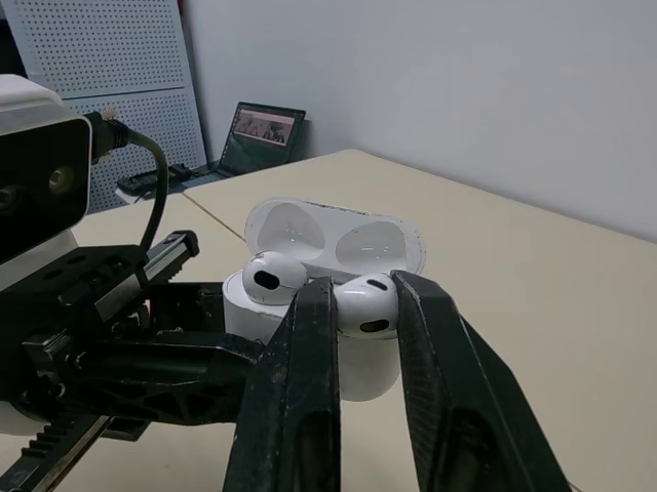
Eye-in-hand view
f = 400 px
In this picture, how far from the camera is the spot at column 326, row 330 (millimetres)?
72 millimetres.
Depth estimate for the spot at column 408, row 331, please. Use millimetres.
It's about 83 millimetres away.
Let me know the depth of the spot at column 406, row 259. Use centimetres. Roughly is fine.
I'd say 11 centimetres.
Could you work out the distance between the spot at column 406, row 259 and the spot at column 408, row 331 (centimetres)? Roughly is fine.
I'd say 3 centimetres.
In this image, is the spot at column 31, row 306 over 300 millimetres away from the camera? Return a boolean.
False
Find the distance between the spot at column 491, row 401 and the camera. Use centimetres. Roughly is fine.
Around 6 centimetres.
